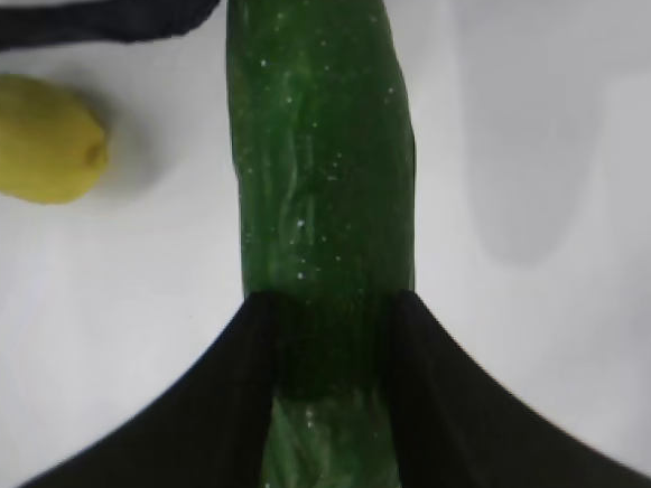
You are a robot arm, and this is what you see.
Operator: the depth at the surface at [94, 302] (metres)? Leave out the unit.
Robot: 0.285
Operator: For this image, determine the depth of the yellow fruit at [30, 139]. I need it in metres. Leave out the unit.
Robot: 0.221
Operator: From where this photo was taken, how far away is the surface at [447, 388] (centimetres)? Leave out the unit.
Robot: 8.2
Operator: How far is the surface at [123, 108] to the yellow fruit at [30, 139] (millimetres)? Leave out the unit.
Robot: 47
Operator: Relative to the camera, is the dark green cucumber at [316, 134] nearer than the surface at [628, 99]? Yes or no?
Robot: Yes.
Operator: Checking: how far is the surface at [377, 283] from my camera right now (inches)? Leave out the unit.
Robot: 4.5
